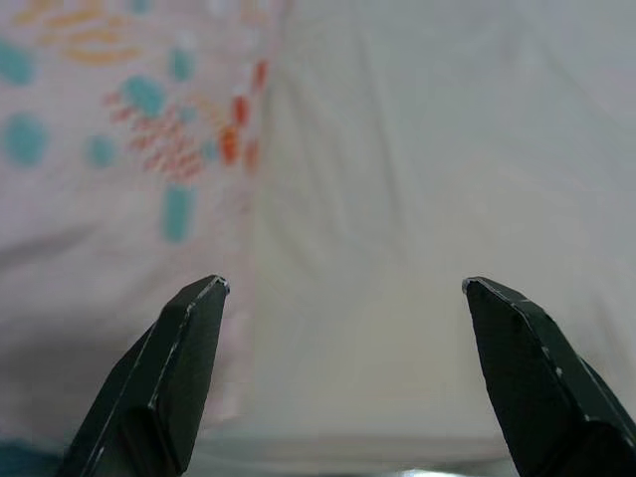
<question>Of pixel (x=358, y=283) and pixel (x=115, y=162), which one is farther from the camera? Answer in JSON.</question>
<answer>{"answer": "pixel (x=358, y=283)"}</answer>
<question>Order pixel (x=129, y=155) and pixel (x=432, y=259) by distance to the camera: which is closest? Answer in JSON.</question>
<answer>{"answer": "pixel (x=129, y=155)"}</answer>
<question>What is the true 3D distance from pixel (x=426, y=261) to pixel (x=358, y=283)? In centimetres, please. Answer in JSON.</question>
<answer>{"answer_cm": 7.4}</answer>
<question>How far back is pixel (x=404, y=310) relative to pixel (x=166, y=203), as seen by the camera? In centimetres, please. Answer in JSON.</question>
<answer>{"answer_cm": 14.4}</answer>
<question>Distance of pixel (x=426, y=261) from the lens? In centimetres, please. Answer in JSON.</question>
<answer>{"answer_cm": 41.3}</answer>
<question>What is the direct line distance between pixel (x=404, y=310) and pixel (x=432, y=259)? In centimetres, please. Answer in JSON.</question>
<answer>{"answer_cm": 6.4}</answer>
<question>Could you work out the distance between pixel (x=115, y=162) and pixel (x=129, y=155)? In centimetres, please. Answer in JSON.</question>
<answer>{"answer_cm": 1.1}</answer>
